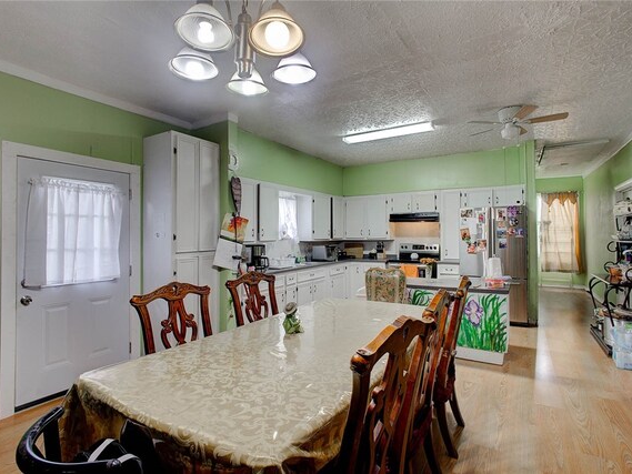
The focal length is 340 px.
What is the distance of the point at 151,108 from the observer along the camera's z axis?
11.4 ft

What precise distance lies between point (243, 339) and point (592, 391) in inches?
118

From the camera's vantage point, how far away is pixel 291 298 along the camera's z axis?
4647 millimetres

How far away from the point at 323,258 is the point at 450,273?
2075 mm

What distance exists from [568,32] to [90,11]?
2.97m

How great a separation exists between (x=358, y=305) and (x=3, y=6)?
2.86 m

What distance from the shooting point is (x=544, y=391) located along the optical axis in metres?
2.91

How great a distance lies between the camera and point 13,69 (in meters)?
2.59

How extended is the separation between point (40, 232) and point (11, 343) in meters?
0.86

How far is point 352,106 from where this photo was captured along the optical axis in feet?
11.4

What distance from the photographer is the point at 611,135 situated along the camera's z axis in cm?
457

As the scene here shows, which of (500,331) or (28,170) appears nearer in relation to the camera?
(28,170)

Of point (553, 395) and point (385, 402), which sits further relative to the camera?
point (553, 395)

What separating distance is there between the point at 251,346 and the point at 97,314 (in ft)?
7.19

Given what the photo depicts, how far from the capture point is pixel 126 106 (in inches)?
130

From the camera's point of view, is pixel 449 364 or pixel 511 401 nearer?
pixel 449 364

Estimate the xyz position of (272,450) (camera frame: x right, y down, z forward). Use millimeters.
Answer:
(-111, 546, 878)

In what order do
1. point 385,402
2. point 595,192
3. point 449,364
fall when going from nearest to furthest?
1. point 385,402
2. point 449,364
3. point 595,192

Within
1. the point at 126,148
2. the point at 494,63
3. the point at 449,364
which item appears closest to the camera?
the point at 449,364

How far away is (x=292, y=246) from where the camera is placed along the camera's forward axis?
554 cm

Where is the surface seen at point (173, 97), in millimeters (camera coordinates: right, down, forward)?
(-1347, -1325, 3241)

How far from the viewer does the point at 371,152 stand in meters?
5.51

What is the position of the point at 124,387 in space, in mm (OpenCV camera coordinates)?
(-691, 546, 1237)
